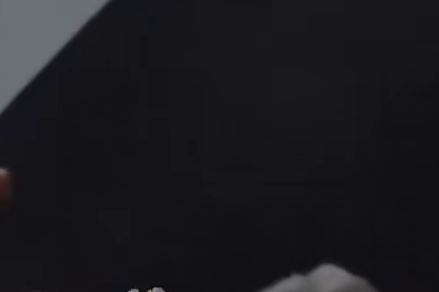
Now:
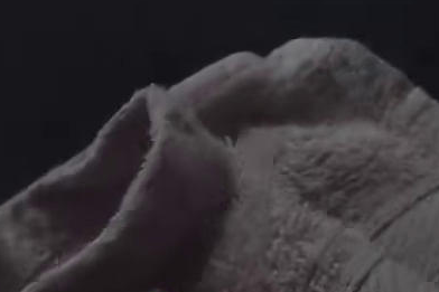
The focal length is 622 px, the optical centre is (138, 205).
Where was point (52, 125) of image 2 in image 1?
[145, 274]
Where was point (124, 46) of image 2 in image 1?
[197, 221]
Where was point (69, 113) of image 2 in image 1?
[158, 268]
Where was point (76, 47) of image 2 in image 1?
[157, 211]
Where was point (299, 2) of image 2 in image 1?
[322, 213]
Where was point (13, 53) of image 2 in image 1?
[101, 200]
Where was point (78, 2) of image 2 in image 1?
[154, 167]
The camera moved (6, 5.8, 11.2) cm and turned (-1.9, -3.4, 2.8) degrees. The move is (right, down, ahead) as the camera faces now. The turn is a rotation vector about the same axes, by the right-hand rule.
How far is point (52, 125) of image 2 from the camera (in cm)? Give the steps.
In image 1: (145, 274)
Lens distortion: small
Without the rotation = (145, 274) rotated by (1.9, 3.4, -2.8) degrees = (185, 252)
Disparity in x = 185 - 52 = 133 px
Pixels from centre = 185 - 138 = 47 px
Depth = (focal length × move right - pixels from centre × move ahead) / disparity = (622 × 6 - 47 × 11.2) / 133 = (3732 - 526.4) / 133 = 3205.6 / 133 = 24.1 cm
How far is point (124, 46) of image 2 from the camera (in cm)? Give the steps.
In image 1: (197, 221)
Lens distortion: too large to triangulate
Depth ≈ 23.6 cm
